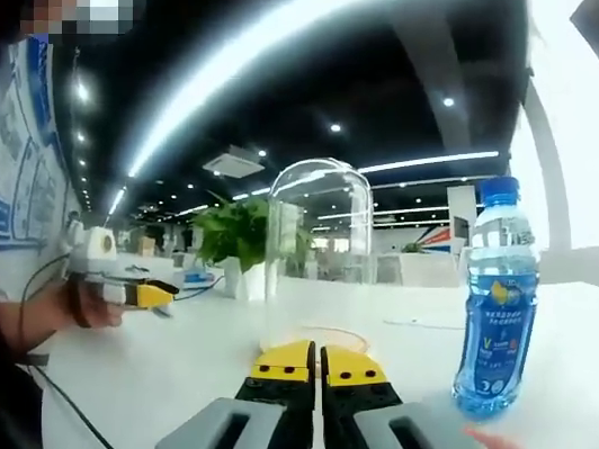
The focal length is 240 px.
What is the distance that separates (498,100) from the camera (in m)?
2.001

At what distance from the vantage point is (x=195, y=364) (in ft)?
0.791

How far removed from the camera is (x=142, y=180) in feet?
15.304

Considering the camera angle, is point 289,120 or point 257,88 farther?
point 289,120

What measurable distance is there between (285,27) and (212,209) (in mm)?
1918

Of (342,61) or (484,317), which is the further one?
(342,61)

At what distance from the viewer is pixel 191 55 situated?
73.11 inches

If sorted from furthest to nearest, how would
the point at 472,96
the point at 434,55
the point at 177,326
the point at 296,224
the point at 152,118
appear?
1. the point at 152,118
2. the point at 472,96
3. the point at 434,55
4. the point at 177,326
5. the point at 296,224

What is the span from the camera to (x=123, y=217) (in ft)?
16.233

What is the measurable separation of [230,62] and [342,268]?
2.448m

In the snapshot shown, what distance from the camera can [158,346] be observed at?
0.882ft

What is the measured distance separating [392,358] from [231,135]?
12.298ft

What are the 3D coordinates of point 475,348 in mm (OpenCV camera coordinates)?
(138, 100, 132)

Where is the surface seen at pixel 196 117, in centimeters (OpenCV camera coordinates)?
(-152.8, -153.9, 298.4)

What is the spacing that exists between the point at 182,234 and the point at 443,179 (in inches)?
236.81

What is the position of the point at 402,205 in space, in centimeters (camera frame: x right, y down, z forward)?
(243.3, -46.4, 527.0)

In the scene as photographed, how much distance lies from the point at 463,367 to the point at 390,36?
8.424 feet

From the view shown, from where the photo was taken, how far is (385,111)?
2.760 meters

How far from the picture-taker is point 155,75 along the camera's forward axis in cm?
202.6

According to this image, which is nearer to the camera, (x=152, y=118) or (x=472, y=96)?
(x=472, y=96)

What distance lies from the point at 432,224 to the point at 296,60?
15.055ft

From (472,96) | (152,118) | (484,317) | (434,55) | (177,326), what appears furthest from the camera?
(152,118)

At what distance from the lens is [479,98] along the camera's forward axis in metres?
2.098
